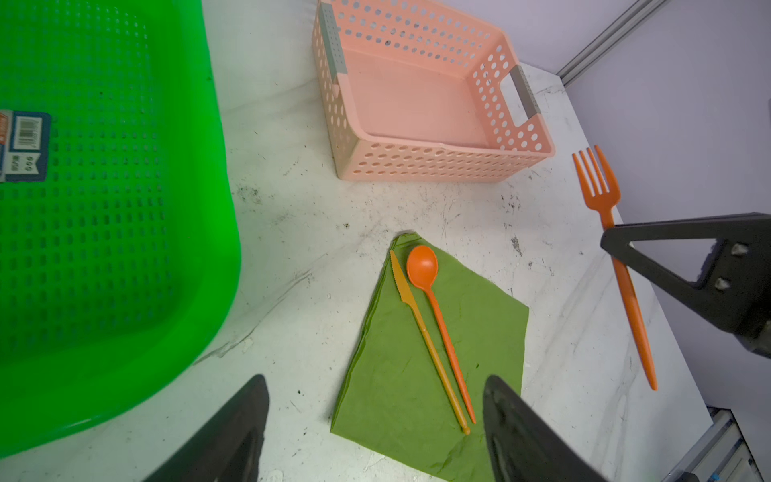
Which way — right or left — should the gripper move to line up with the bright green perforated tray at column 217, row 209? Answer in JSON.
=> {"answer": "left"}
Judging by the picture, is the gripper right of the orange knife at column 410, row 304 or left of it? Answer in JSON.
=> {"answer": "left"}
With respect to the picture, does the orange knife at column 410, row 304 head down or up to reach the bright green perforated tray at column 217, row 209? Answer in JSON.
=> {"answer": "up"}
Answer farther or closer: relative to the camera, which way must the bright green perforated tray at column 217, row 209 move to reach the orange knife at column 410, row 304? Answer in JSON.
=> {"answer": "farther"}
